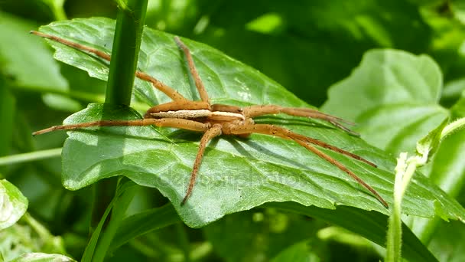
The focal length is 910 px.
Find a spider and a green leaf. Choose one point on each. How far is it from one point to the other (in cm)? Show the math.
Spider: pixel (217, 116), depth ~ 15.8 cm
Green leaf: pixel (390, 99), depth ~ 19.5 cm
Gap in the image plane ~ 3.7 cm
Depth gap = 19.5 - 15.8 = 3.7 cm
Distance = sqrt(gap in the image plane**2 + depth gap**2) = sqrt(3.7**2 + 3.7**2) = 5.2 cm
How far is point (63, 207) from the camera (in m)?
0.232
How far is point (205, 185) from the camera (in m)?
0.131
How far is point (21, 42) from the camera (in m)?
0.257
